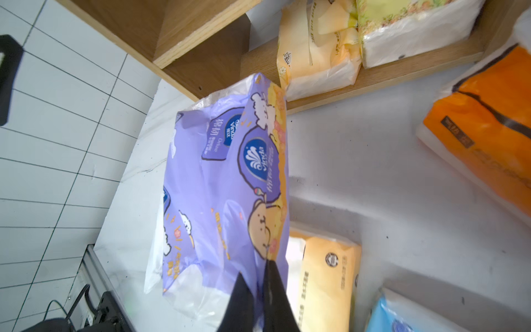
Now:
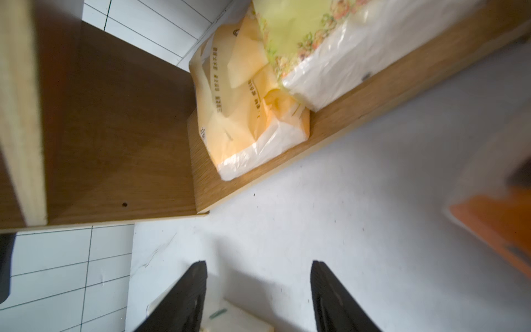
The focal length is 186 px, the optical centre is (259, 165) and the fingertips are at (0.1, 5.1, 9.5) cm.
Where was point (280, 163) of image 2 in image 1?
[326, 97]
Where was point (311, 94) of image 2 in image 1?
[372, 52]
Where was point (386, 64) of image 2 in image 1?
[414, 53]
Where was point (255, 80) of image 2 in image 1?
[340, 33]
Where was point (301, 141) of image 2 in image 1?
[349, 84]
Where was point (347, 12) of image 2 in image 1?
[414, 11]
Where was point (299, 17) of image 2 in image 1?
[388, 4]
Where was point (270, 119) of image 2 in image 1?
[344, 58]
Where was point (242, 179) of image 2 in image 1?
[291, 104]
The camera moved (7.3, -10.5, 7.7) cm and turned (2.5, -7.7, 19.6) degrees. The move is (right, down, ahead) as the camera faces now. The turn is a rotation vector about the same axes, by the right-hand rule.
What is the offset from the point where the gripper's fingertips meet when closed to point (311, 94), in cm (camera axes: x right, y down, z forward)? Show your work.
In image 1: (372, 52)
Lens distortion: small, but non-square pixels can throw off triangulation
Estimated depth ≈ 11.8 cm
Right of the camera ≈ 3.3 cm
Down from the camera ≈ -4.2 cm
From the fingertips = (right, down, depth) - fingertips = (3.3, -4.2, 11.8) - (0.1, 5.1, 9.5) = (3.2, -9.3, 2.3) cm
Between the fingers? no
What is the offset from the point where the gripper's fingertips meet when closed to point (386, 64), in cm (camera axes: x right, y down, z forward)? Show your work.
In image 1: (414, 53)
Lens distortion: small, but non-square pixels can throw off triangulation
Estimated depth ≈ 11.0 cm
Right of the camera ≈ 7.5 cm
Down from the camera ≈ -5.6 cm
From the fingertips = (right, down, depth) - fingertips = (7.5, -5.6, 11.0) - (0.1, 5.1, 9.5) = (7.4, -10.7, 1.5) cm
Between the fingers? no
